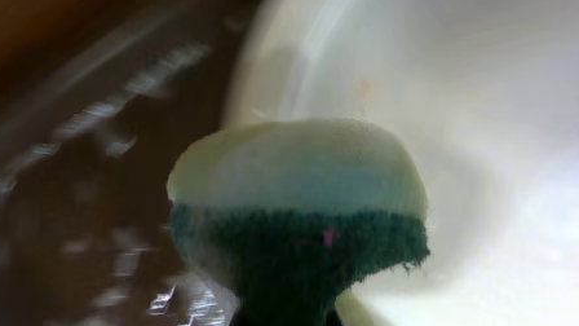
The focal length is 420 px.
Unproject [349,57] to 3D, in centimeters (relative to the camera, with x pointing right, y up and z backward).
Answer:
(1.5, 2.7, -10.5)

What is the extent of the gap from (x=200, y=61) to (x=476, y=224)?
0.091 meters

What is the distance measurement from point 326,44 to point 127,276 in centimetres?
11.3

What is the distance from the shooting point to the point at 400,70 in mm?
106

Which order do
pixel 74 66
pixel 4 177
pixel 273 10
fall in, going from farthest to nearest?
1. pixel 4 177
2. pixel 74 66
3. pixel 273 10

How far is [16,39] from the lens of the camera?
0.129 metres

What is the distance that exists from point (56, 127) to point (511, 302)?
15.4 cm

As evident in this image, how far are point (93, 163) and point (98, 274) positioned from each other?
0.046 m

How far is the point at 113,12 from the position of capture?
121 millimetres

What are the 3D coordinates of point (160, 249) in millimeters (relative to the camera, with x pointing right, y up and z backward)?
(-45, -30, -149)

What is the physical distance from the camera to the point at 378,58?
10.5 centimetres

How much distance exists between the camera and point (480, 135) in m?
0.110

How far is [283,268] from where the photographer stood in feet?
0.240

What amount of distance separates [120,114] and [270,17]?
0.060 m

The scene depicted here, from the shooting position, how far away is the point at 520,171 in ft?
0.370

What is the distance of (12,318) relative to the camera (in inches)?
6.72

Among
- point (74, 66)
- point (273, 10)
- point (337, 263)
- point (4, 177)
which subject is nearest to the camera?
point (337, 263)

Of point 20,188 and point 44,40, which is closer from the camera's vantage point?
point 44,40

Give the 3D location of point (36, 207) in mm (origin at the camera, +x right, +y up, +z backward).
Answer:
(-92, -16, -152)

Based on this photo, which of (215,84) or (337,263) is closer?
(337,263)

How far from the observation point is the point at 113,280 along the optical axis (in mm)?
159

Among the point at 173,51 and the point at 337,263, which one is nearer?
the point at 337,263

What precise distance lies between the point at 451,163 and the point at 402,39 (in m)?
0.036
